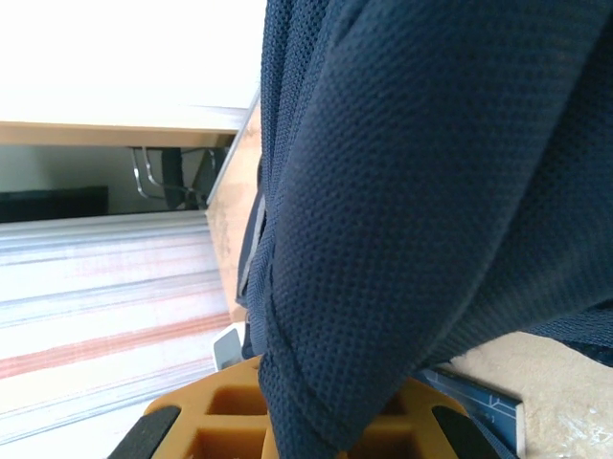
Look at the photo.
depth from camera for the spot at pixel [105, 110]
[metres] Number only.
0.601

depth from camera for the spot at pixel [246, 208]
[metres] Number only.
0.665

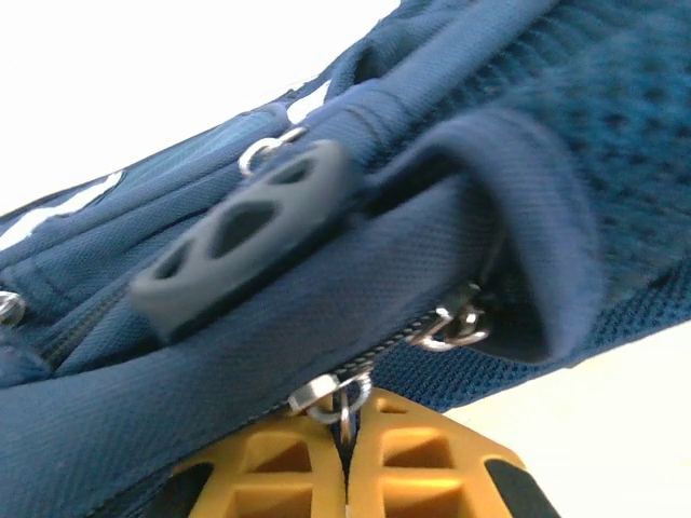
depth from camera for the spot at pixel [530, 427]
[metres] Number only.
0.210

depth from camera for the spot at pixel [661, 430]
[metres] Number only.
0.205

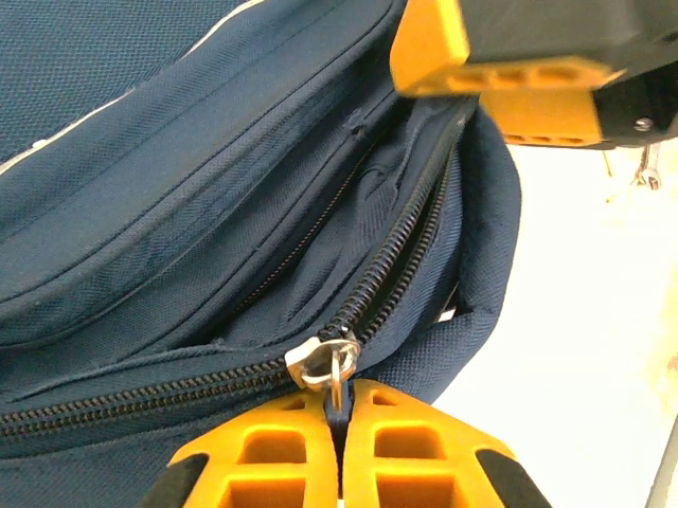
depth from camera for the spot at pixel [536, 52]
[metres] Number only.
0.091

depth from camera for the spot at pixel [470, 345]
[metres] Number only.
0.103

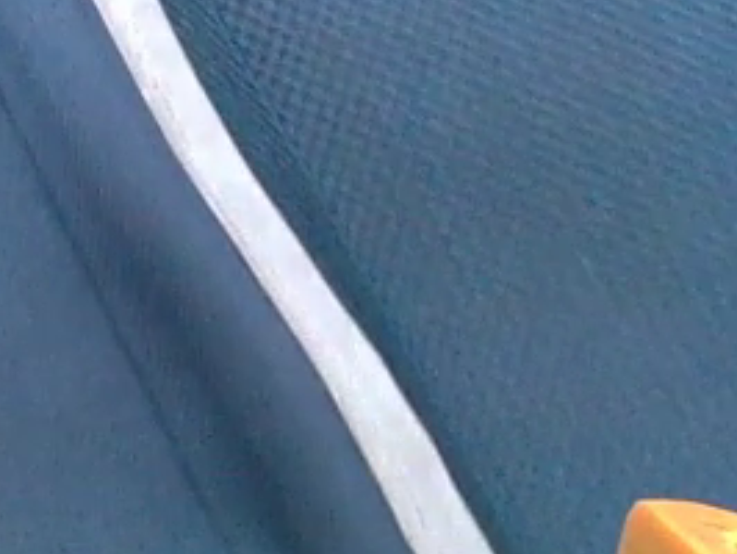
depth from camera for the spot at pixel [256, 26]
[metres] Number only.
0.130

depth from camera for the spot at pixel [333, 386]
[metres] Number only.
0.126

